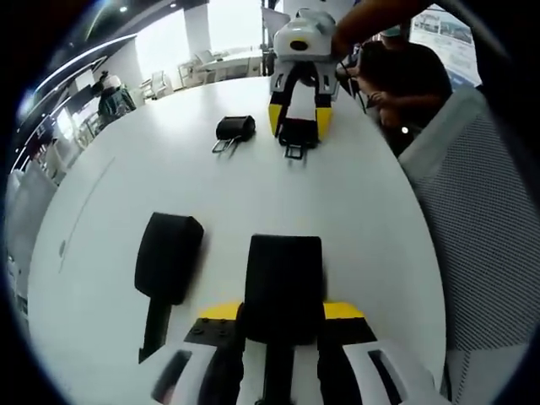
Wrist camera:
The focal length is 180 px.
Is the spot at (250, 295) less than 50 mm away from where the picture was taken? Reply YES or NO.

NO.

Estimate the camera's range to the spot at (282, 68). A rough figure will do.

Roughly 203 mm.

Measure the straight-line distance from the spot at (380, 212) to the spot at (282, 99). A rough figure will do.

Roughly 198 mm.

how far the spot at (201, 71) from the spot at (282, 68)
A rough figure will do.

Roughly 4264 mm.

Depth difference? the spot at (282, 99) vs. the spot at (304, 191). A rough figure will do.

Roughly 34 mm.

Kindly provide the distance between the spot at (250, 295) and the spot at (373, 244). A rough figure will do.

Roughly 117 mm.

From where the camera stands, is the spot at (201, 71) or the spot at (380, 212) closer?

The spot at (380, 212).

